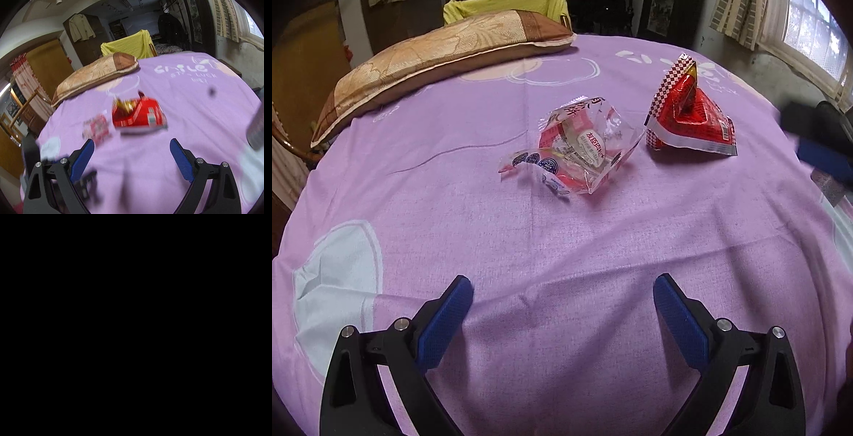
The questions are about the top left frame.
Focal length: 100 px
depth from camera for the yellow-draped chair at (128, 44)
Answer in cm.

94.9 cm

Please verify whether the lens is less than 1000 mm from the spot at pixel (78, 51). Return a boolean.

false

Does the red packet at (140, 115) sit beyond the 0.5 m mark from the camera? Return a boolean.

false

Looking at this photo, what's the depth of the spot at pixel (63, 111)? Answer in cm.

44.1 cm

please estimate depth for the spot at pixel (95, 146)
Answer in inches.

8.8 in

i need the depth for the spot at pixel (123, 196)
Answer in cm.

12.5 cm

